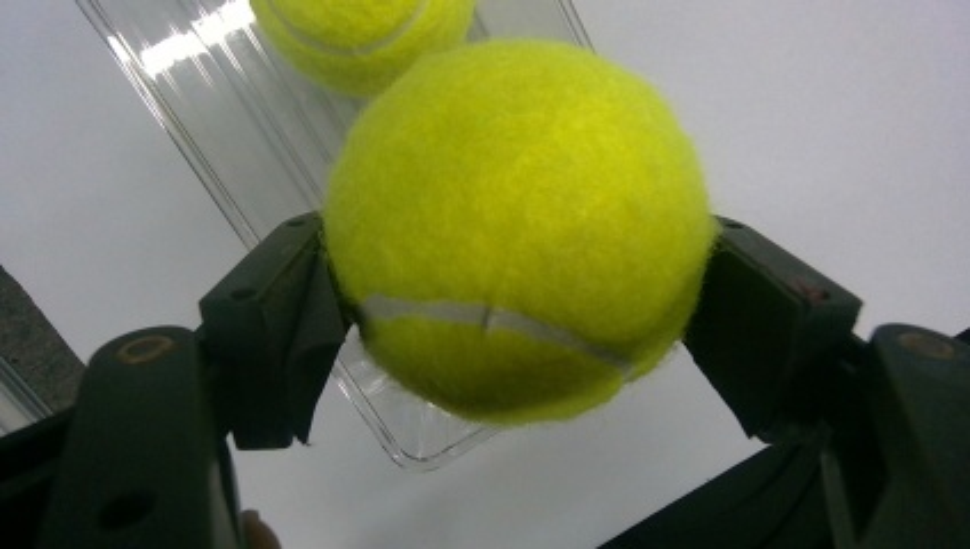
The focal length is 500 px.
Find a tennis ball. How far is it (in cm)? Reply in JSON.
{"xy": [520, 227], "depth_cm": 5.9}
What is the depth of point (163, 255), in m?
0.191
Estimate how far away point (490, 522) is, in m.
0.231
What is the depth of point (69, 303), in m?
0.189
